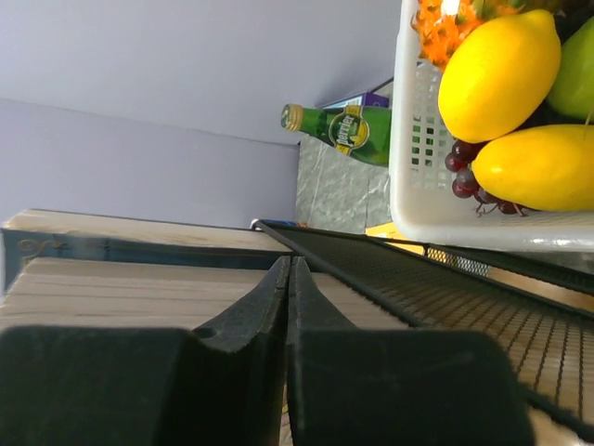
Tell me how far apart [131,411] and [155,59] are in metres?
0.59

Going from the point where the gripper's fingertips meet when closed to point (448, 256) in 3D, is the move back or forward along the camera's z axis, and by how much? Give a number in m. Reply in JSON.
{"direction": "forward", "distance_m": 0.135}

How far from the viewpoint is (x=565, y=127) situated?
0.23 metres

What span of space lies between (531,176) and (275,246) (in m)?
0.17

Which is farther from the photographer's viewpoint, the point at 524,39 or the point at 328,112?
the point at 328,112

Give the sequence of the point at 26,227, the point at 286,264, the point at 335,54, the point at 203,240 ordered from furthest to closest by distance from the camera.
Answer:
the point at 335,54 → the point at 203,240 → the point at 26,227 → the point at 286,264

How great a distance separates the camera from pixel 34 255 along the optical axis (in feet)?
0.55

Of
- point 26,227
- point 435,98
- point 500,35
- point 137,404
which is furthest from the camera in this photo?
point 435,98

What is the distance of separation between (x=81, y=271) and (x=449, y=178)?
304mm

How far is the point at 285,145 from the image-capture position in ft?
2.80

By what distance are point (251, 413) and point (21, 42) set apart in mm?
622

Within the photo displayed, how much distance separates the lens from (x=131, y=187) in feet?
2.36

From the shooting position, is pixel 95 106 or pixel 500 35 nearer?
pixel 500 35

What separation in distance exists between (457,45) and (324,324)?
277 millimetres

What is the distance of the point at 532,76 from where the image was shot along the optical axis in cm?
22.3

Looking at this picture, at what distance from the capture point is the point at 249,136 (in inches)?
31.68

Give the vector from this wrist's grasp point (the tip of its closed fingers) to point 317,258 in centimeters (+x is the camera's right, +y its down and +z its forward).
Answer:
(1.2, -0.1, 1.9)

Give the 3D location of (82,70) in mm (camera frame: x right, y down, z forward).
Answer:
(-343, -233, 557)

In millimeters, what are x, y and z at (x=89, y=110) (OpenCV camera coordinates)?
(-405, -210, 682)

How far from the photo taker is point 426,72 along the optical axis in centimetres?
34.2

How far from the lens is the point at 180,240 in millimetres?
195

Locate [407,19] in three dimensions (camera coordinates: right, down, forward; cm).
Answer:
(9.8, -19.1, 34.3)

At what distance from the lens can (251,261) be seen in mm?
201

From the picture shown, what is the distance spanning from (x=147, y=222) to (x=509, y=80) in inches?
9.29

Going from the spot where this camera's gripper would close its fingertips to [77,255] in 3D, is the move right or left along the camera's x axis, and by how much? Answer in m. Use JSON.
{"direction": "left", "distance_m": 0.103}

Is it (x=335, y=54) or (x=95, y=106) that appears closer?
(x=335, y=54)

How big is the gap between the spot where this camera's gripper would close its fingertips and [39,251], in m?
0.12
